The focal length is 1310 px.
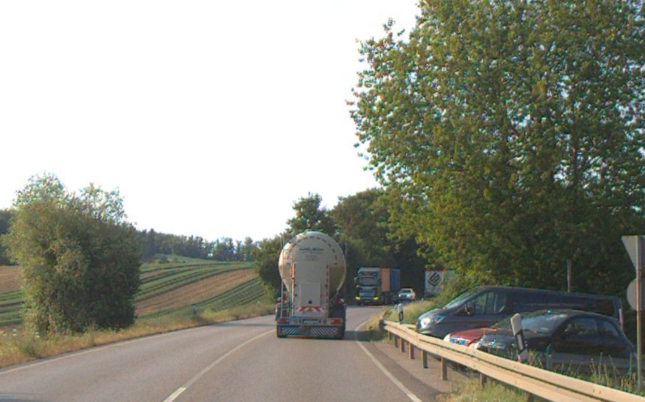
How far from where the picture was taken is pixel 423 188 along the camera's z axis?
147 ft

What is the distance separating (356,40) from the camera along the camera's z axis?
4643 centimetres

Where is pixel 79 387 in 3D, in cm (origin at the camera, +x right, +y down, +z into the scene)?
(-396, 290, 2101)

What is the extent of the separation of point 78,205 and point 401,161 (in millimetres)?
30769

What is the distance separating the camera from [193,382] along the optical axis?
22473 millimetres

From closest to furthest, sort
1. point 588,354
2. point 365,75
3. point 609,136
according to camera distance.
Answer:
1. point 588,354
2. point 609,136
3. point 365,75

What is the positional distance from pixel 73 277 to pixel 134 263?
14.2 ft

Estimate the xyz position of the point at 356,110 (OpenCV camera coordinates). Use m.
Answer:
(1.16, -2.99, 46.08)

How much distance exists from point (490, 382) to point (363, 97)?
26366 millimetres

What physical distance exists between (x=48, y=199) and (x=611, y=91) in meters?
39.4

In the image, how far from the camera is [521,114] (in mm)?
39801

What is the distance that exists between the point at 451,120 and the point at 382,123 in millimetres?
3134

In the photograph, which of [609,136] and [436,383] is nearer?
[436,383]

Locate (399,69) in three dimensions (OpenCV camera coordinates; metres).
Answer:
(2.51, -4.09, 43.37)

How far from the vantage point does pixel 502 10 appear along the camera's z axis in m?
42.2

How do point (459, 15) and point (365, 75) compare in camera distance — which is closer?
point (459, 15)

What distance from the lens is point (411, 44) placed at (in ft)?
145

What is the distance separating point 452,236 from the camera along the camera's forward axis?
4290cm

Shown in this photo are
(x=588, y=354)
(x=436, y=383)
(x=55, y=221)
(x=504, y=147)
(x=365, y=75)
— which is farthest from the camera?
(x=55, y=221)

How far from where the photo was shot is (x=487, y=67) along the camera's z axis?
4048 centimetres

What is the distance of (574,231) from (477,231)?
3509 mm

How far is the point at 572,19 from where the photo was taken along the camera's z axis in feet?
134

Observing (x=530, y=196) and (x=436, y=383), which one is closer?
(x=436, y=383)
